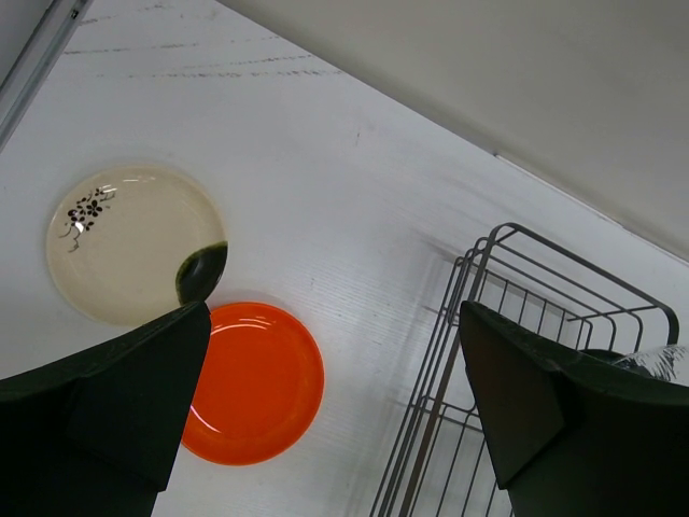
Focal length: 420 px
> Using the cream plate at (137,242) as the anchor, which vertical direction in the image is the orange plate at (259,390)? Answer up or down.
down
> Where the cream plate at (137,242) is the reference, is the orange plate at (259,390) right or left of it in the photo?
right
> Would the gripper's fingertips be short of the cream plate at (137,242) after a 20in push forward?
no
